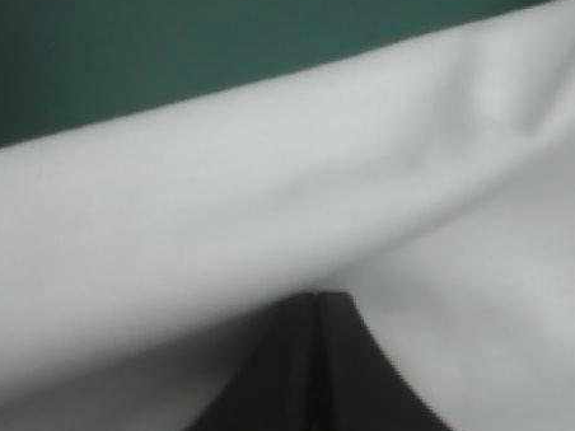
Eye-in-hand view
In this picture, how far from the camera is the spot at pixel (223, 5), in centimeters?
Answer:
approximately 12.5 cm
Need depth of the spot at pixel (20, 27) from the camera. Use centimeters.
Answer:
approximately 11.8 cm
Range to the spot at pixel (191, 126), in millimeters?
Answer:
approximately 123 mm
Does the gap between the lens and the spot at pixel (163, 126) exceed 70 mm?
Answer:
yep
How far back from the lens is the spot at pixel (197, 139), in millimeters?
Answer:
approximately 123 mm
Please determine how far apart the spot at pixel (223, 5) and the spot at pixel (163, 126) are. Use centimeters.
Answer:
approximately 2.7 cm
